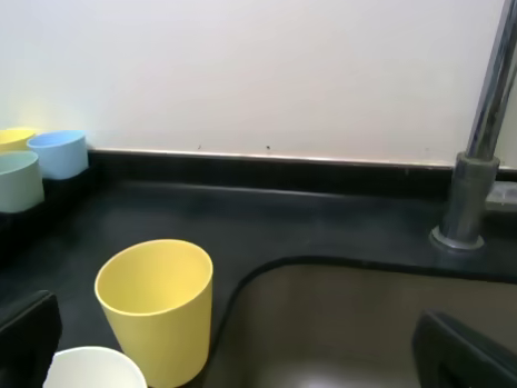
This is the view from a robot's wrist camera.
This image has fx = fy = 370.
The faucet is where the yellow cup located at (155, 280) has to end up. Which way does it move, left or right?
Right
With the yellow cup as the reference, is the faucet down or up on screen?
Up
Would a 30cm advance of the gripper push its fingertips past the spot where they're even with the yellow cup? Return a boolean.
True
